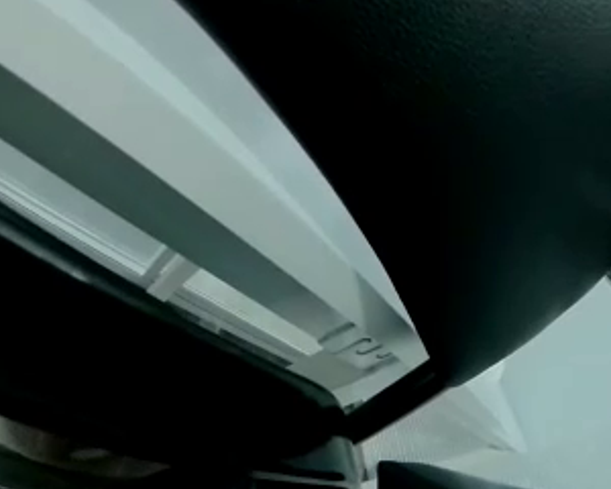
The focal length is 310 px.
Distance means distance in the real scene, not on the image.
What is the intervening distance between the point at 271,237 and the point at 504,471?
4.570 ft

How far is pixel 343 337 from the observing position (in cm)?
20.4

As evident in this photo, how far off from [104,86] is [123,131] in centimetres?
1.4

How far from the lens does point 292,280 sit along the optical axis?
6.22 inches

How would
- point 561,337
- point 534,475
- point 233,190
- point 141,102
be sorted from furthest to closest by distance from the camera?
point 561,337, point 534,475, point 233,190, point 141,102

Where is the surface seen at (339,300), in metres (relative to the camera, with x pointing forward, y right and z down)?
(0.148, 0.016, 0.027)

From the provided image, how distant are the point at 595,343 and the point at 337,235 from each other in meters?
1.489

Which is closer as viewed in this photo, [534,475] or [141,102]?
[141,102]

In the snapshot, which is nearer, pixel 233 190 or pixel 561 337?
pixel 233 190

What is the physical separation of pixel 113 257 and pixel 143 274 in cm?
10.3

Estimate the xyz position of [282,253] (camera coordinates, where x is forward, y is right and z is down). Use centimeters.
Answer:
(12.4, -0.9, 0.4)

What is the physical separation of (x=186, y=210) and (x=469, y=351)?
0.144 meters

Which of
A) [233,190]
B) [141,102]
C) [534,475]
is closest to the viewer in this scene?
[141,102]

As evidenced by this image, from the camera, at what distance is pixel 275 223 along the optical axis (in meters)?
0.114

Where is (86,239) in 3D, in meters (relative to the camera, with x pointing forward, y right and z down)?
(0.780, -0.618, -0.039)

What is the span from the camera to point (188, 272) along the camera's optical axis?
80.3 cm

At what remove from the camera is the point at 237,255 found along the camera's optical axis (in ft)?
0.476

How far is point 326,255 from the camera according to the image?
0.127 metres

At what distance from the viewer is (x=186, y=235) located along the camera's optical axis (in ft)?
0.445

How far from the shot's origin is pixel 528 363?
3.532 ft

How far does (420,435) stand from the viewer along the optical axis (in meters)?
1.152

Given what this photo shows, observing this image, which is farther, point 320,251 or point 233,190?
point 320,251

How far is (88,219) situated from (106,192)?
0.826 m
